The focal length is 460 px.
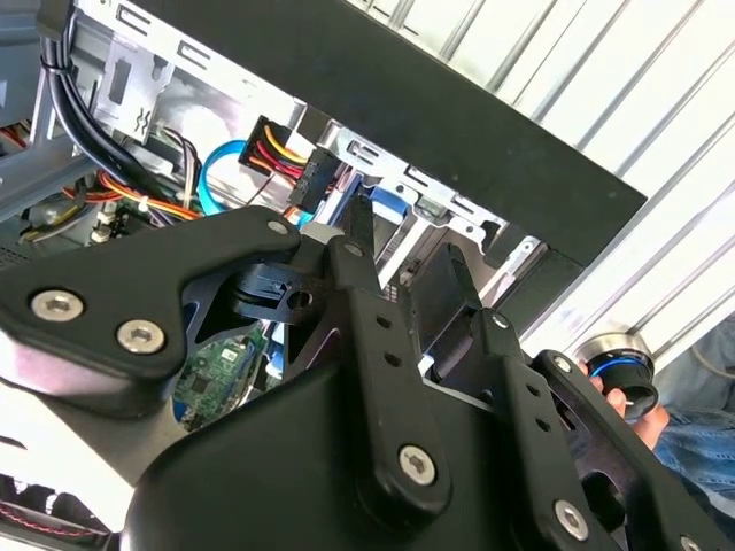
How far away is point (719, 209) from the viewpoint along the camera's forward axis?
1.154 ft

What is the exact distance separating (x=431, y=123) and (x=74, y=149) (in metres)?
0.241

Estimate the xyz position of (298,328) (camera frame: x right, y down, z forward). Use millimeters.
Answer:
(-17, 14, 114)

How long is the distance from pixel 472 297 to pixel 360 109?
7.8cm

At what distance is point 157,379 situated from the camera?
64 millimetres

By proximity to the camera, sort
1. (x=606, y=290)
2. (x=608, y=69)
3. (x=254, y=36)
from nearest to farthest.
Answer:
1. (x=254, y=36)
2. (x=608, y=69)
3. (x=606, y=290)

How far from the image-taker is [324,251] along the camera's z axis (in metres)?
0.116

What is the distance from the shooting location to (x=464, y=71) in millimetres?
313

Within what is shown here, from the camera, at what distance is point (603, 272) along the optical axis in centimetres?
38.5

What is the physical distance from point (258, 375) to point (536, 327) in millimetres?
251

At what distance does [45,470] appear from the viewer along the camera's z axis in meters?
0.068

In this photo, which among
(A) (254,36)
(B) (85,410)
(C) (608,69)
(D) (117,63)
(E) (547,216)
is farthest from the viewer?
(C) (608,69)

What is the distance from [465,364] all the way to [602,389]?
34.2 centimetres

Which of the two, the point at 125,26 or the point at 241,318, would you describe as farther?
the point at 125,26

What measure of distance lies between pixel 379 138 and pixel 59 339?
0.128 m

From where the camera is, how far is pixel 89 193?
0.326 m

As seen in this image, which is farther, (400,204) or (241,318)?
(400,204)

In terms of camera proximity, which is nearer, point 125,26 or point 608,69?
point 125,26

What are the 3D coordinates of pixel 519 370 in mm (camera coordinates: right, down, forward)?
(34, 21, 100)

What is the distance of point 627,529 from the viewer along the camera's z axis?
87mm

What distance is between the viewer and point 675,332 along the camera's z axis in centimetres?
41.0

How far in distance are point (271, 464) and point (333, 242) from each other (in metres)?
0.063

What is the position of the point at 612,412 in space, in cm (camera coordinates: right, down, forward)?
(6.0, 3.4, 10.9)
